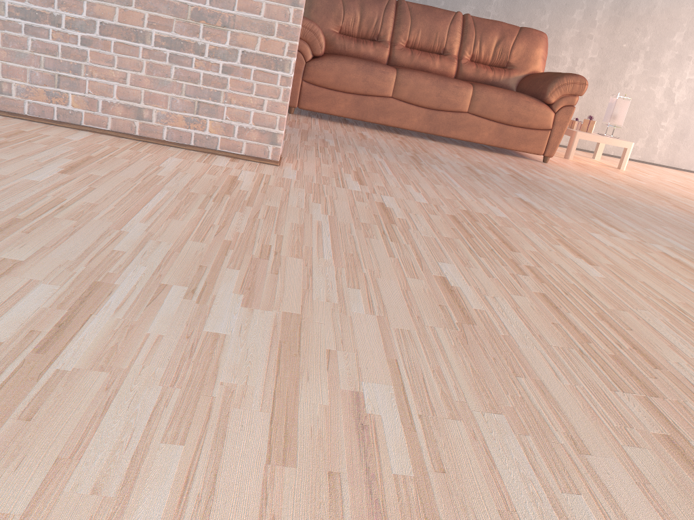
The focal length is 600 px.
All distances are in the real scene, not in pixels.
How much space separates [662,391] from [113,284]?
41.5 inches

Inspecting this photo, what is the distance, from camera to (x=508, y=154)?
453 centimetres

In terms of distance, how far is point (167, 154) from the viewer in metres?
2.24

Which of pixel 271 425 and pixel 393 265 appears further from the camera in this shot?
pixel 393 265

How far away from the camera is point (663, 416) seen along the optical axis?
41.2 inches

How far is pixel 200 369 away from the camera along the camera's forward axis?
0.90 m

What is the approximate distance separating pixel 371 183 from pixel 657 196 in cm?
244

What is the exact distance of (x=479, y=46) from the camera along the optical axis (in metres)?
4.83

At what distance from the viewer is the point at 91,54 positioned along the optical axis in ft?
7.42

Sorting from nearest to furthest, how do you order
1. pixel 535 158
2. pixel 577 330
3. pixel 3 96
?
pixel 577 330, pixel 3 96, pixel 535 158

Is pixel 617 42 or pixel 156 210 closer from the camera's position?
pixel 156 210

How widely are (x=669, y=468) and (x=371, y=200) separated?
1.46 metres

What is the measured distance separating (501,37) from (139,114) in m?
3.47

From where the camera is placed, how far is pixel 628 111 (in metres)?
6.12

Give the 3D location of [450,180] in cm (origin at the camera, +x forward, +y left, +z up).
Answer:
(293, -50, 39)

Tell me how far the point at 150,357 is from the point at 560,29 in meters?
5.94

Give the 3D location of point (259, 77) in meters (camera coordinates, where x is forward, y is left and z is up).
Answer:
(2.32, 0.34, 0.71)

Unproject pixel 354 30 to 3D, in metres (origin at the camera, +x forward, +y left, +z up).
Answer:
(4.75, -0.06, 1.81)

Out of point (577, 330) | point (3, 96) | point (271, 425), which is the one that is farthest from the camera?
point (3, 96)

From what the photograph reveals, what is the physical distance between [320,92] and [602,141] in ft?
8.19

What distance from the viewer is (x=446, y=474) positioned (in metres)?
0.78

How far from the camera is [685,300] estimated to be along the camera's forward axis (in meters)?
1.75

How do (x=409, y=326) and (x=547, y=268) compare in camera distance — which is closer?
(x=409, y=326)
